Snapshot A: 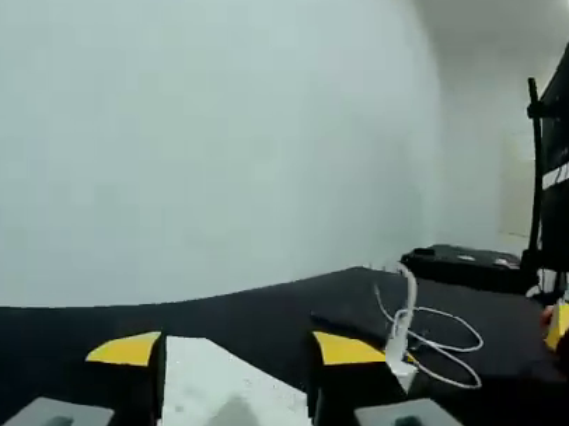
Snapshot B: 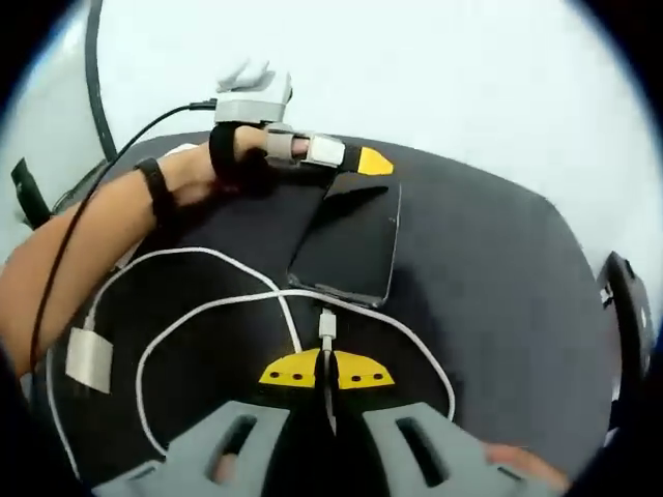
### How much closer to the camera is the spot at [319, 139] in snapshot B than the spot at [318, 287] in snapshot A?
40.0 cm

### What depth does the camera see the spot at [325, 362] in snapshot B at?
10.4 cm

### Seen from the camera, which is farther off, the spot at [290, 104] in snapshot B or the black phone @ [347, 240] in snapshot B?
the spot at [290, 104] in snapshot B

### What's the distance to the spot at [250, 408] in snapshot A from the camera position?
15.1 cm

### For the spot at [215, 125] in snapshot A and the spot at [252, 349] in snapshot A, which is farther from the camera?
the spot at [215, 125] in snapshot A

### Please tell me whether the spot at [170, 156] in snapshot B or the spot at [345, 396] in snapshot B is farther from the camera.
the spot at [170, 156] in snapshot B

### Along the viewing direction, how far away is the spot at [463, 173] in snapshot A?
213.1 cm

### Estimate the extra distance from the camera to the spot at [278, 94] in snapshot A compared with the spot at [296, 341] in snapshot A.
19.0 cm

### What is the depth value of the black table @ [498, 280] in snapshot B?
16.2 cm

